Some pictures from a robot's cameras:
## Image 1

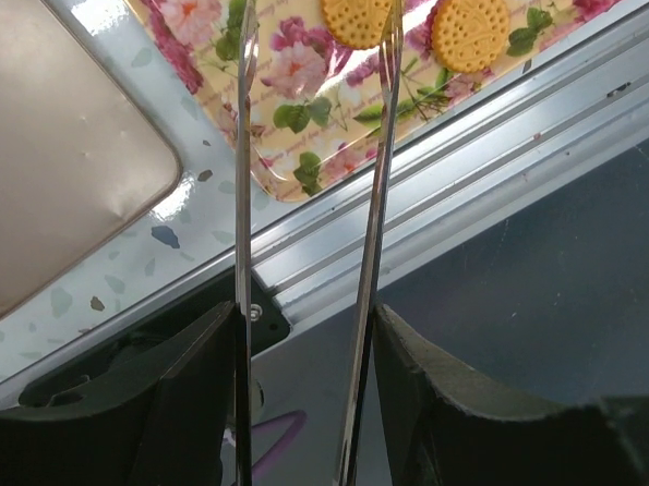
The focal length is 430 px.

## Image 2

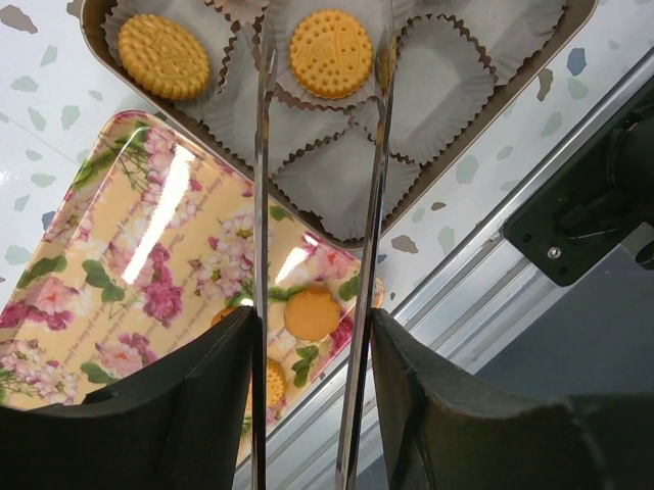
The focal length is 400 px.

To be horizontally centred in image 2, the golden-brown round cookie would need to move right.
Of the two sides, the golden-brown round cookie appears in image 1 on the right.
